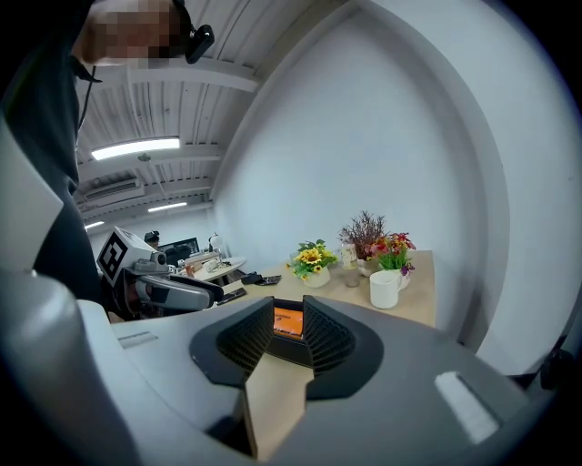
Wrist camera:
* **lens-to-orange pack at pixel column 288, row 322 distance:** 11.4 in
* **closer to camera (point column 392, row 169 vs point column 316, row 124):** point column 392, row 169
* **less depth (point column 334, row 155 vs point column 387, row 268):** point column 387, row 268
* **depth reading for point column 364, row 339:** 2.0 in
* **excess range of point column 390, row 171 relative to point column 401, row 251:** 10.5 in
